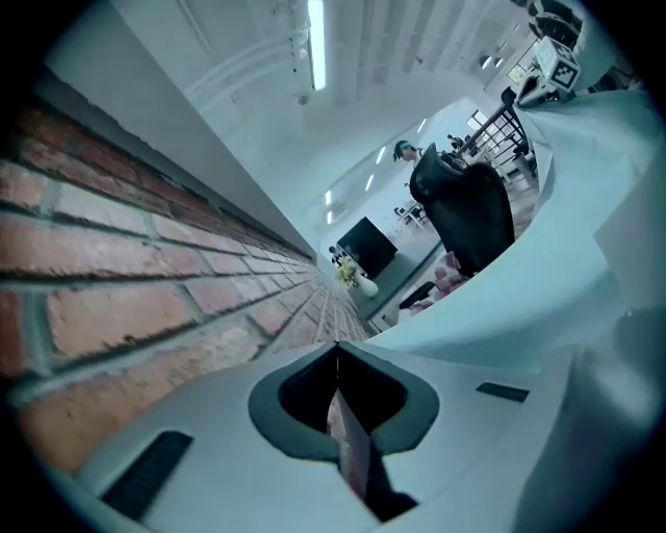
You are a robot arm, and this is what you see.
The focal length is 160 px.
Q1. How much distance separates the camera from the surface at x=293, y=189? Measure in m. A rough figure will do.
A1. 2.3 m

Q2. From where this photo was taken, how far away is the surface at x=273, y=192? Measure in m. A rough figure will do.
A2. 2.3 m

Q3. How far off is the surface at x=408, y=309 from whoever took this picture? Measure in m. A rough figure will do.
A3. 0.8 m

Q4. Give the 3D distance separating the surface at x=303, y=126 and the surface at x=193, y=302. Measure in m. A rough figure will do.
A4. 3.1 m

